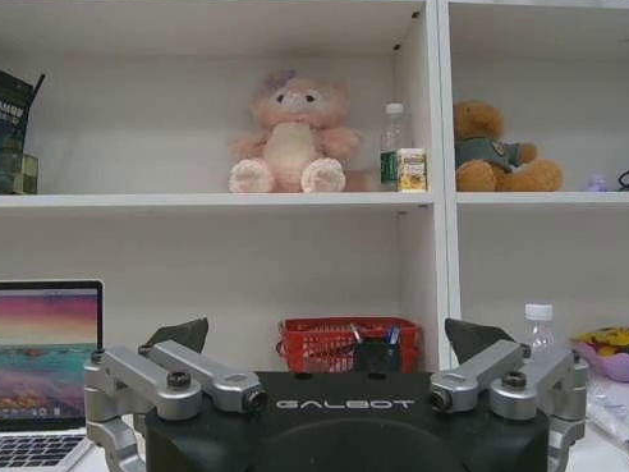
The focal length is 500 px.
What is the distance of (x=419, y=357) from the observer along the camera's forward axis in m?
0.927

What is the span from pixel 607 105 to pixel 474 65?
317mm

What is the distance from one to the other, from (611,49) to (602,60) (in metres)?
0.066

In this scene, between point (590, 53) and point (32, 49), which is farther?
point (590, 53)

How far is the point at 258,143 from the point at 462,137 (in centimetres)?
40.4

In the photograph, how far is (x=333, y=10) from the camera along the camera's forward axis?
85.9cm

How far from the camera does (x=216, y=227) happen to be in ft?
3.378

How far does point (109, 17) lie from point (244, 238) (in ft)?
1.583

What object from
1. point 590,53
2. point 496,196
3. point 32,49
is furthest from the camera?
point 590,53

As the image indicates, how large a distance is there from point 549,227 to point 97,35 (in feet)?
3.297

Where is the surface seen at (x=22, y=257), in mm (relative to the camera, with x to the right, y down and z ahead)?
(-591, 44, 997)

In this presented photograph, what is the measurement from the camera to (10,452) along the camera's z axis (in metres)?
0.611

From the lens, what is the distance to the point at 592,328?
3.603 ft

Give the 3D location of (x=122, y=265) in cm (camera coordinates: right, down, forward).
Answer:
(-39.1, 6.0, 101.3)

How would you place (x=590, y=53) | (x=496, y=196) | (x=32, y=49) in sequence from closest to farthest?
1. (x=496, y=196)
2. (x=32, y=49)
3. (x=590, y=53)

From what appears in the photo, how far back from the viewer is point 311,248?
1.046 meters

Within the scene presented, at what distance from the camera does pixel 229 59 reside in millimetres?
1044

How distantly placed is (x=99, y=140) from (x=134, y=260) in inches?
10.25

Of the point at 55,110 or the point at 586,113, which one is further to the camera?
the point at 586,113

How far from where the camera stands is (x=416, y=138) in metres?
0.915

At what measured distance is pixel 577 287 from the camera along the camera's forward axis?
43.19 inches

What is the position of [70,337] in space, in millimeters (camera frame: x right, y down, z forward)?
(-336, 139, 687)

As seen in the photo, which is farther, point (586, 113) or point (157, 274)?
point (586, 113)
